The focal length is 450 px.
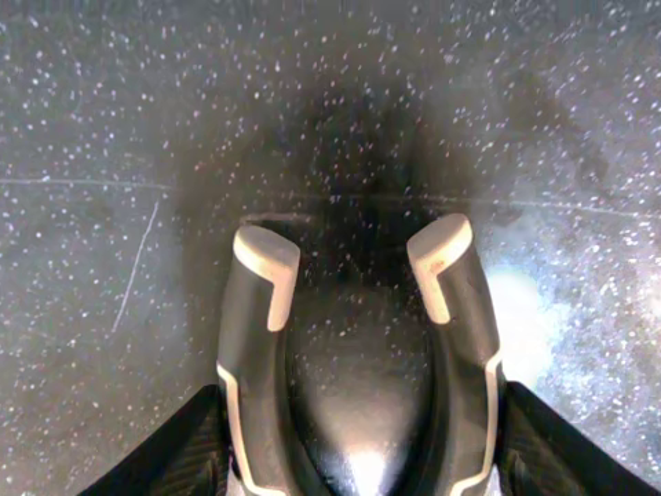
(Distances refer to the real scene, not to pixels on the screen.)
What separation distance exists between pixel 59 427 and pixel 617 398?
13.1 centimetres

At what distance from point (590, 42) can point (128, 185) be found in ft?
0.32

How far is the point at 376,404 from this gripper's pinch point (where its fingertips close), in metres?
0.009

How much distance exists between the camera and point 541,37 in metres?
0.09

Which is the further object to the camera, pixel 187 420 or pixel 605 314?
pixel 605 314

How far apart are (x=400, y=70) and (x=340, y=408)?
0.246ft

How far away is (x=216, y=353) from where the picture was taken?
10.0 centimetres

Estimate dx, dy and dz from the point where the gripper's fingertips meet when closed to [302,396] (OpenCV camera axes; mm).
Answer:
(-11, -2, 6)

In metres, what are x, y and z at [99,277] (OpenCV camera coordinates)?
(-0.048, 0.006, 0.096)

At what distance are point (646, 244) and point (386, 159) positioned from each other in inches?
2.43

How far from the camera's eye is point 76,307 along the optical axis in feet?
0.32

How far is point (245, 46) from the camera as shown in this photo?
87 mm

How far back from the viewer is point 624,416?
0.344ft

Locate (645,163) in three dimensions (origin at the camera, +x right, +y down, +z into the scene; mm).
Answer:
(68, -18, 92)

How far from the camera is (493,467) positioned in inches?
3.54

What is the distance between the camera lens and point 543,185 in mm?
93

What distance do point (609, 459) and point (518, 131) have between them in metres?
0.06

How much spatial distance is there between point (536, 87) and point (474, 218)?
0.03 metres

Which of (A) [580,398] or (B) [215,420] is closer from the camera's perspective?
(B) [215,420]

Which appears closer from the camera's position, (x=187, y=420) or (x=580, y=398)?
(x=187, y=420)

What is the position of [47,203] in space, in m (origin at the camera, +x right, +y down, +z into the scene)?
(-0.057, -0.009, 0.092)

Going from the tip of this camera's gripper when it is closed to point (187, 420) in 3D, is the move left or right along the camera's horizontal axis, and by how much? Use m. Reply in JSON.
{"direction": "left", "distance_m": 0.029}

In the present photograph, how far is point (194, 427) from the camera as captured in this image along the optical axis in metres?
0.07

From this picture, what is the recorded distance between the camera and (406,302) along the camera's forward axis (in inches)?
3.84

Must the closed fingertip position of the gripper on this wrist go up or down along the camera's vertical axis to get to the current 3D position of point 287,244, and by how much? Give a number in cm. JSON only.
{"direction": "up", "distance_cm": 3.7}
